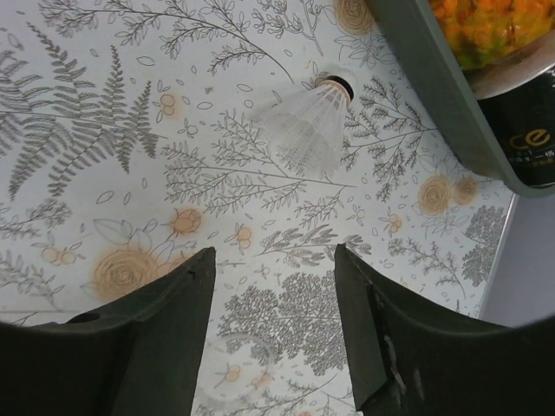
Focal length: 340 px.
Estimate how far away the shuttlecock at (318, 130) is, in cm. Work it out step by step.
Physical size ≈ 6.5 cm
Opposite edges: (299, 94), (338, 165)
Size in the image = sqrt((338 - 299)^2 + (165 - 94)^2) = 81 px
Depth = focal length * physical size / size in the image = 340 * 6.5 / 81 = 27.3 cm
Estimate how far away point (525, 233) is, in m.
0.390
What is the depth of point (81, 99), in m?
0.207
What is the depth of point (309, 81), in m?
0.260
